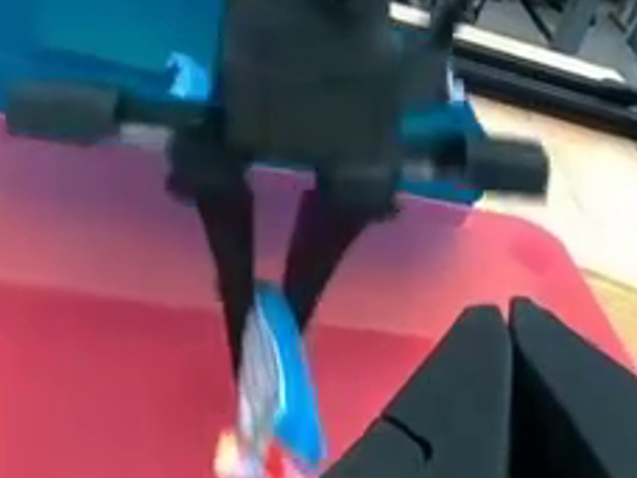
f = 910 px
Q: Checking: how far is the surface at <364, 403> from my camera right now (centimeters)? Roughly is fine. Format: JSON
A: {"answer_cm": 36}
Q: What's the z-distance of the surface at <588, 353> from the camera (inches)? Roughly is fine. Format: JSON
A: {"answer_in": 3}
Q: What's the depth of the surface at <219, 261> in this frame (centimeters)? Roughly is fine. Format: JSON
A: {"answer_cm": 31}
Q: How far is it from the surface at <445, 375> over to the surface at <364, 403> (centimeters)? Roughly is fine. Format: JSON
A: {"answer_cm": 28}
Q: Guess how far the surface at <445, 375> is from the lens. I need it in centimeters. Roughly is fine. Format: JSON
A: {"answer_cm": 8}
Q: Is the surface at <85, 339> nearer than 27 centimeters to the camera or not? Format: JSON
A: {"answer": false}
